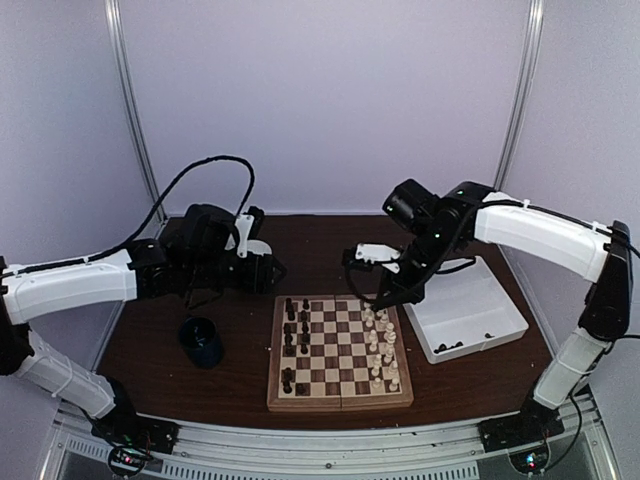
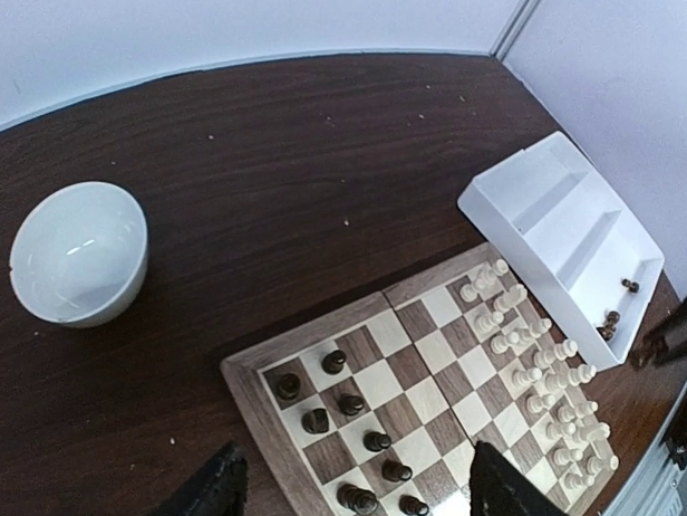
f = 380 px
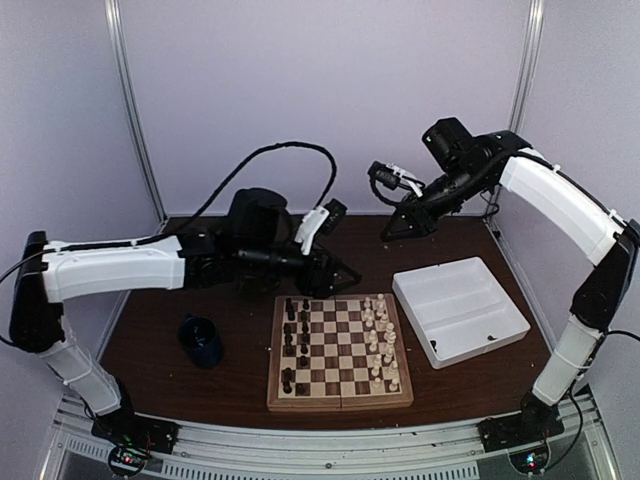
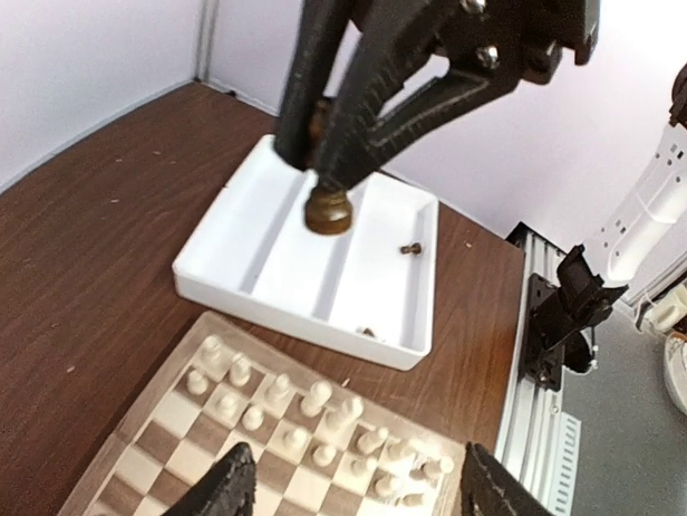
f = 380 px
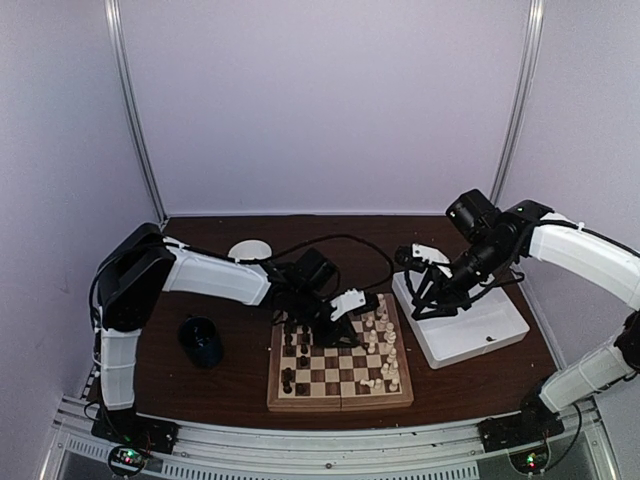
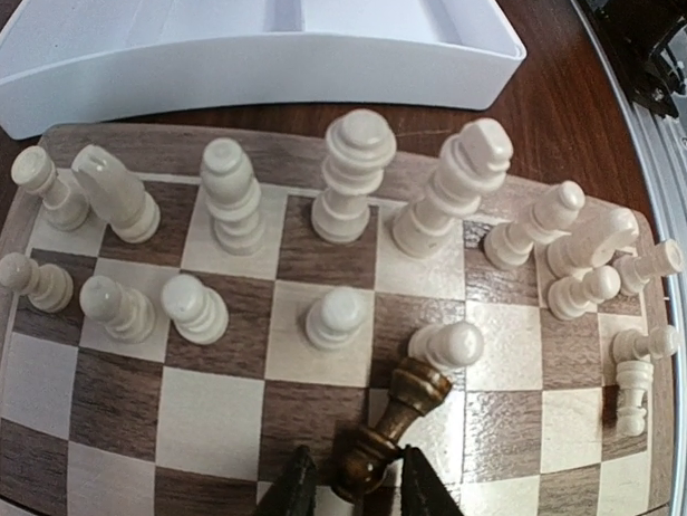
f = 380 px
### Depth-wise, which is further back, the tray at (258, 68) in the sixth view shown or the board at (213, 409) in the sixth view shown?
The tray

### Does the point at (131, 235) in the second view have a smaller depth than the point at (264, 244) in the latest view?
No

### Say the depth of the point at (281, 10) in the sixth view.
About 7.4 inches

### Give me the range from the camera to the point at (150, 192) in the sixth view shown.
About 4.6 inches

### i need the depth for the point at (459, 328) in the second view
About 12.3 inches

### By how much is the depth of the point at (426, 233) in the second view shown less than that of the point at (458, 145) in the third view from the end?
8.6 inches

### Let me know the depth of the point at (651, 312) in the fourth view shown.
About 22.2 inches

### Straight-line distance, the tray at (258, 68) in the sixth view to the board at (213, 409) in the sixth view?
About 5.1 inches

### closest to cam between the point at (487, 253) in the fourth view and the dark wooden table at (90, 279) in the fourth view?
The dark wooden table at (90, 279) in the fourth view

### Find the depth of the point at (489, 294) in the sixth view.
About 4.7 inches

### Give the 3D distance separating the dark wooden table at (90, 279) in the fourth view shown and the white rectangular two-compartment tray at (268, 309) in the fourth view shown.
About 8.1 inches

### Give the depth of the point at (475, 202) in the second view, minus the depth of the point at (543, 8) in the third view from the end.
12.0 inches

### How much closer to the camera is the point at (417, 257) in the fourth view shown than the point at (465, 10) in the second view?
3.1 inches

